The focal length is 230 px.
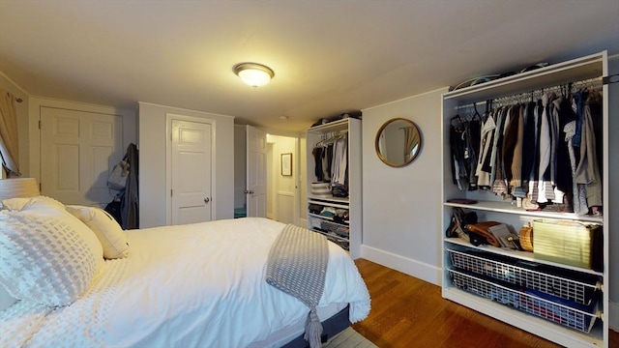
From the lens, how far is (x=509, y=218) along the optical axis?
219cm

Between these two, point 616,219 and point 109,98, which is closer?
point 616,219

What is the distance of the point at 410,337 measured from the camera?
1.72 meters

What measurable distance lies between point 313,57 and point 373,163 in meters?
1.80

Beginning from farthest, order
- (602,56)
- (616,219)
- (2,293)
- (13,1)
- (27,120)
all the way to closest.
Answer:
(27,120) → (616,219) → (602,56) → (13,1) → (2,293)

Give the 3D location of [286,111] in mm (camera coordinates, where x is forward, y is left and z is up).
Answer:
(3289, 324, 890)

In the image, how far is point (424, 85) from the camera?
235 centimetres

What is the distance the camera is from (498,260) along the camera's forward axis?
1968mm

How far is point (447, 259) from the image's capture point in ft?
7.39

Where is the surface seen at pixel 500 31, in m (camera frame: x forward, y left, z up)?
(1.44, -1.20, 0.89)

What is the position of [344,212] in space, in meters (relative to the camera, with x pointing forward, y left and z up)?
(3.37, -0.52, -0.56)

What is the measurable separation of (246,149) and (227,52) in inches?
90.7

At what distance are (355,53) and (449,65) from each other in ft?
2.75

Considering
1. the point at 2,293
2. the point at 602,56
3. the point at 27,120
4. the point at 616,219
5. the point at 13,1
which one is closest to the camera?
the point at 2,293

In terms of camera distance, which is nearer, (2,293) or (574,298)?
(2,293)

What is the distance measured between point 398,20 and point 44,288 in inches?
81.2

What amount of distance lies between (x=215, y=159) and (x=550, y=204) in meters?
3.66

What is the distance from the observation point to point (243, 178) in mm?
4363

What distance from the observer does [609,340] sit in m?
1.64

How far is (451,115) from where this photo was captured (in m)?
2.33

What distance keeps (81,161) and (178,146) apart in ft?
3.69

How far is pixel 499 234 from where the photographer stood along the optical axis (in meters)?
2.02

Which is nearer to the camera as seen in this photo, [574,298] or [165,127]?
[574,298]
